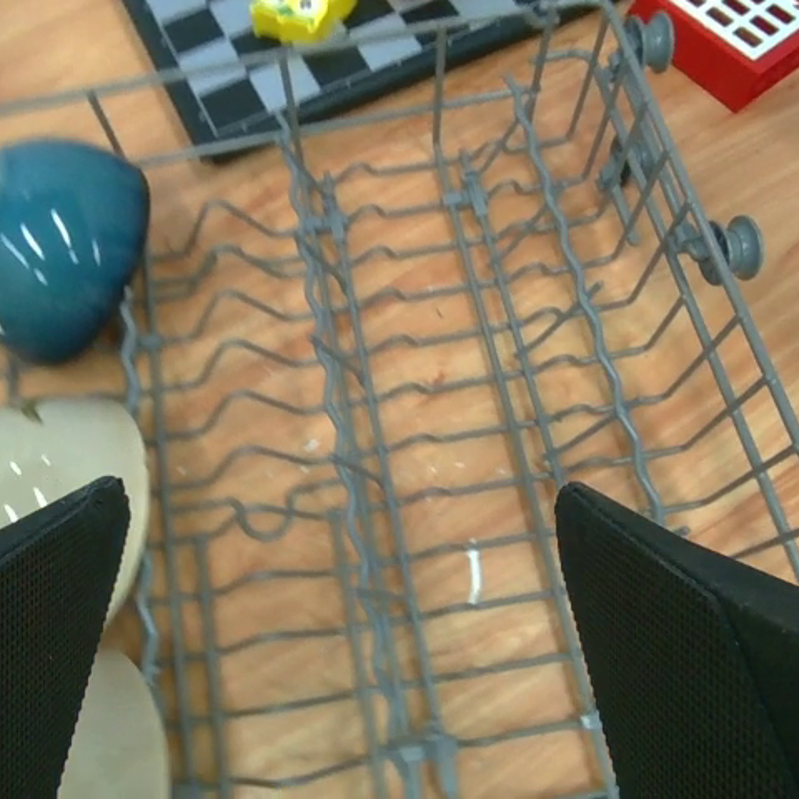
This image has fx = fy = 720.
<question>By how much, and which way, is the beige bowl at [25, 453] off to the side of the gripper in centimeters? Count right as positive.</question>
<answer>-12.9</answer>
<question>At what distance from the camera does the beige bowl at [25, 453] appear in centimeters?</question>
<answer>29.1</answer>
